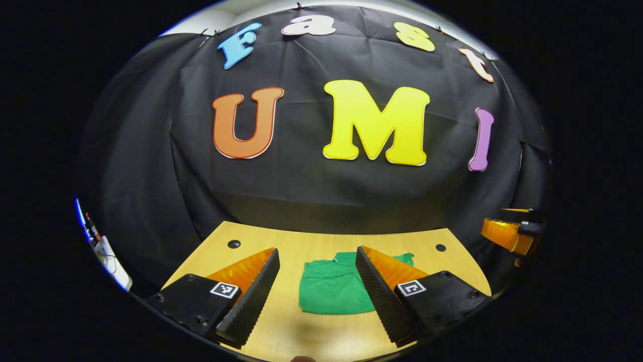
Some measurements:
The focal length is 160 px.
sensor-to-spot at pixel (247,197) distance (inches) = 21.3
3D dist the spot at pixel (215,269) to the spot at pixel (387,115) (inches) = 32.6
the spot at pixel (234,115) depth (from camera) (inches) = 18.0
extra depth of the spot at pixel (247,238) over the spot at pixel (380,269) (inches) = 19.8
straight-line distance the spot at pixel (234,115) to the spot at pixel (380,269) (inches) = 23.8
